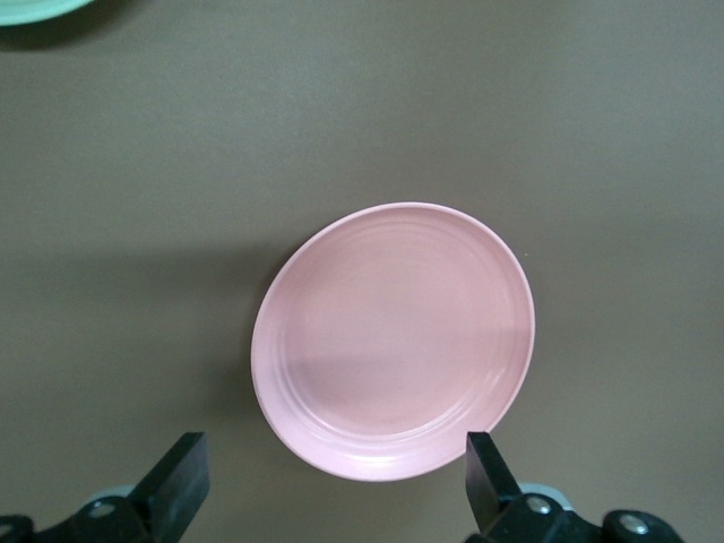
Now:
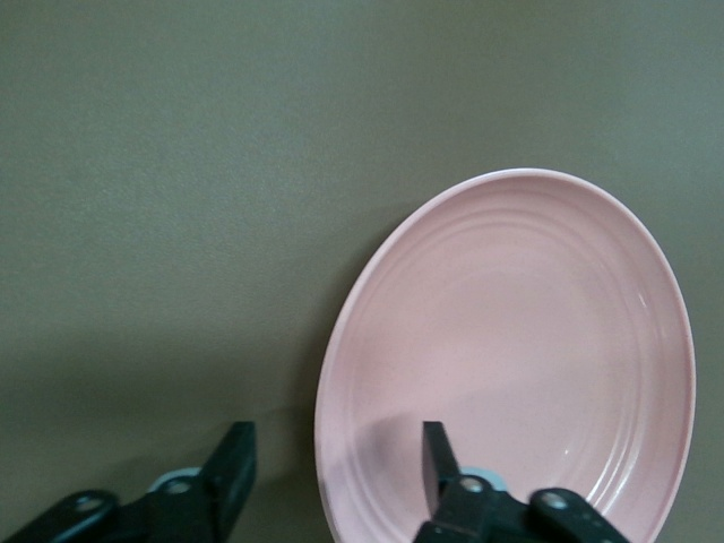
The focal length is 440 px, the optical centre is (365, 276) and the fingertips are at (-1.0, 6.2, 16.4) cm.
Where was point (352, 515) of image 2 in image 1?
[281, 402]
